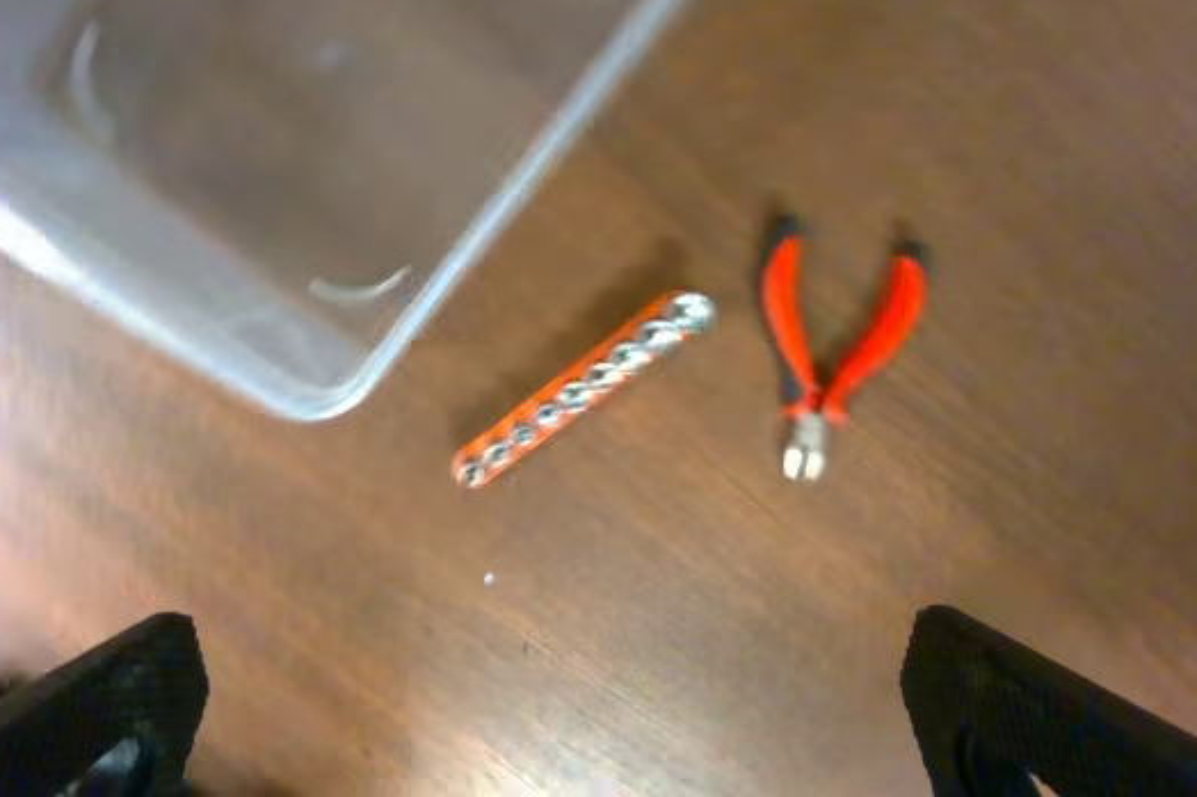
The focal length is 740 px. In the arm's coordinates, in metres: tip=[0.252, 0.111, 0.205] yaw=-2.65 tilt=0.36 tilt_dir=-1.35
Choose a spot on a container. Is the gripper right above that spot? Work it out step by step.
Container: pixel (250, 149)
Where the gripper would land: (505, 414)
Offset right in the image ~ -0.098 m
Offset up in the image ~ 0.103 m
Image right, in the arm's axes = (cos(yaw), sin(yaw)) = (cos(-2.65), sin(-2.65)) = (-0.882, -0.472)
Image up, in the arm's axes = (-sin(yaw), cos(yaw)) = (0.472, -0.882)
Move = offset right * image right + offset up * image up = -0.098 * (-0.882, -0.472) + 0.103 * (0.472, -0.882) = (0.135, -0.045) m
Target = tip + move = (0.252, 0.111) + (0.135, -0.045) = (0.387, 0.066) m
Distance to move = sqrt(0.135**2 + (-0.045)**2) = 0.142 m
Lined up (within 0.02 m)? 0.142 >= 0.02, so no
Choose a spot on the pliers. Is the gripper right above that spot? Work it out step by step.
Pliers: pixel (814, 405)
Where the gripper would land: (505, 414)
Offset right in the image ~ 0.131 m
Offset up in the image ~ 0.003 m
Image right, in the arm's axes = (cos(yaw), sin(yaw)) = (cos(-2.65), sin(-2.65)) = (-0.882, -0.472)
Image up, in the arm's axes = (-sin(yaw), cos(yaw)) = (0.472, -0.882)
Move = offset right * image right + offset up * image up = 0.131 * (-0.882, -0.472) + 0.003 * (0.472, -0.882) = (-0.114, -0.064) m
Target = tip + move = (0.252, 0.111) + (-0.114, -0.064) = (0.138, 0.047) m
Distance to move = sqrt((-0.114)**2 + (-0.064)**2) = 0.131 m
Lined up (within 0.02 m)? 0.131 >= 0.02, so no
